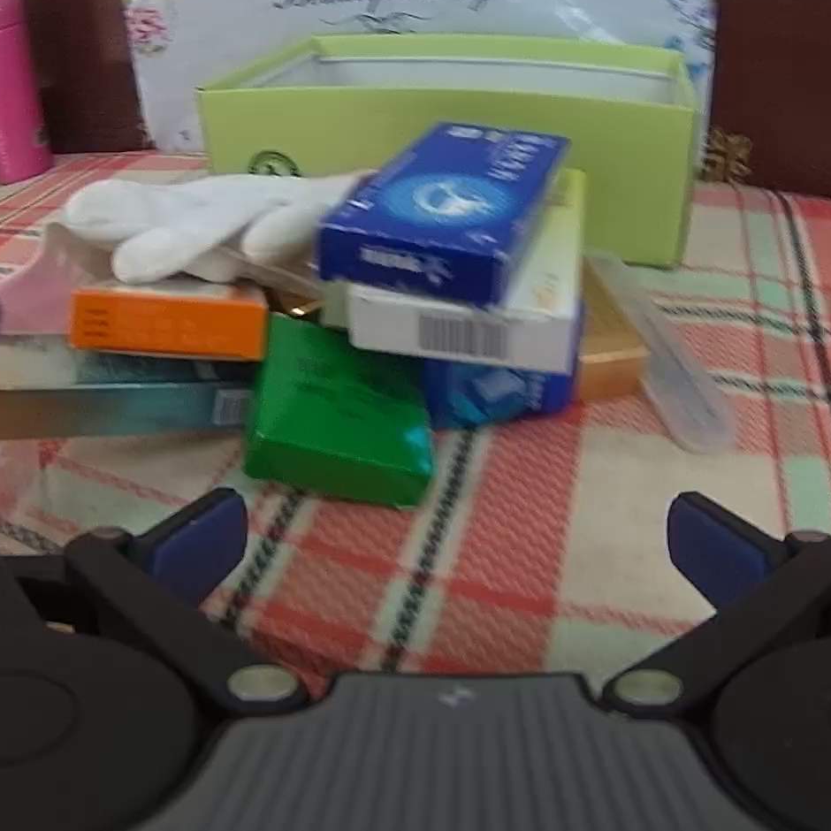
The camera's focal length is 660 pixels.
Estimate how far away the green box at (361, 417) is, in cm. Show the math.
Actual span ≈ 6.0 cm
Endpoints: (255, 394), (430, 432)
Span in pixels = √((430 - 255)² + (432 - 394)²) = 179 px
Depth = focal length · actual span / span in pixels = 660 · 6.0 / 179 = 22.1 cm
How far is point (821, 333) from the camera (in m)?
0.286
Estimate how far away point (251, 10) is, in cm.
46.7
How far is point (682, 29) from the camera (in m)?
0.404
